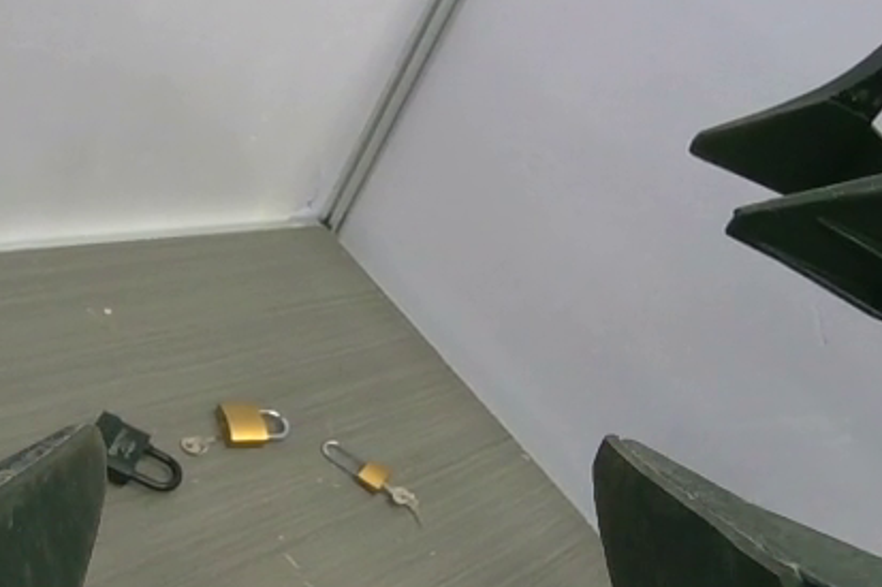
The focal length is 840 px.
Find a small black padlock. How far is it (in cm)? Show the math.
Location: (129, 442)
Edge pixels: (121, 482), (148, 434)
Span in the image = sqrt((148 - 121)^2 + (482 - 434)^2) = 55 px
Actual span ≈ 5.0 cm
Depth = focal length * actual span / span in the image = 840 * 5.0 / 55 = 76.4 cm
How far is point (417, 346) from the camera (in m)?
1.07
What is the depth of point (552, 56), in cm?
96.8
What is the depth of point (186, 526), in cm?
72.0
